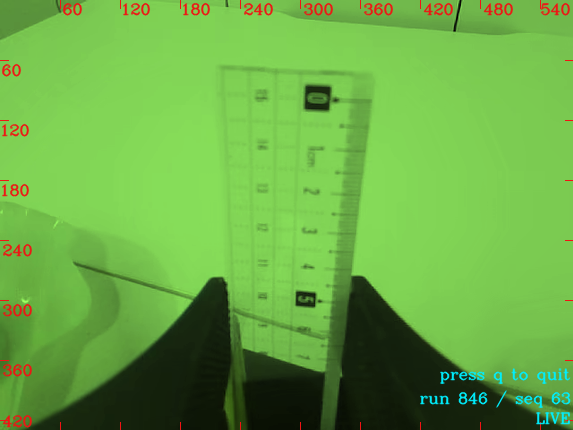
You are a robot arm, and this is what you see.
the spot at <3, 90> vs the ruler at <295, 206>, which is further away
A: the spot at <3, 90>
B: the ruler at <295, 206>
A: the spot at <3, 90>

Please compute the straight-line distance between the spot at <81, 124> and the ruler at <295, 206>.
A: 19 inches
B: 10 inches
A: 19 inches

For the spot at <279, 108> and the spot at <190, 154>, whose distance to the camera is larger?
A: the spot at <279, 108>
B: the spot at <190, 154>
B: the spot at <190, 154>

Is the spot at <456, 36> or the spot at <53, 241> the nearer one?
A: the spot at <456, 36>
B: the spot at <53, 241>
B: the spot at <53, 241>

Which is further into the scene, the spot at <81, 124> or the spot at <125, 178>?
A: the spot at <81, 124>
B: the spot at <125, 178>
A: the spot at <81, 124>

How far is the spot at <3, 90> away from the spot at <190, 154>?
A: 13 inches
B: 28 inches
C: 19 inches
A: 13 inches

